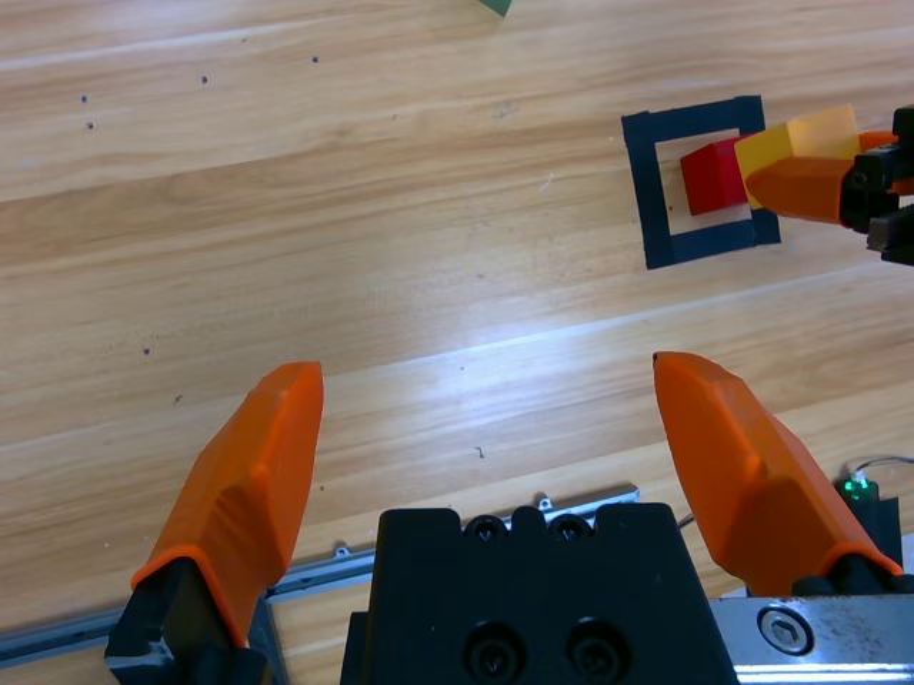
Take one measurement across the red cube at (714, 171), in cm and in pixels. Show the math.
Actual size ≈ 4.0 cm
Opposite edges: (709, 144), (722, 207)
Size in the image = sqrt((722 - 709)^2 + (207 - 144)^2) = 64 px
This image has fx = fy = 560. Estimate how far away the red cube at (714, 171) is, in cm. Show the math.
Distance from the camera = focal length * actual size / size in the image = 560 * 4.0 / 64 = 35.0 cm
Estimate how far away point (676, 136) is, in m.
0.375
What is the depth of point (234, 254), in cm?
34.2
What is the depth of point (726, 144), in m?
0.336
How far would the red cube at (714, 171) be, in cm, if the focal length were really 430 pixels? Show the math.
Distance from the camera = focal length * actual size / size in the image = 430 * 4.0 / 64 = 26.9 cm
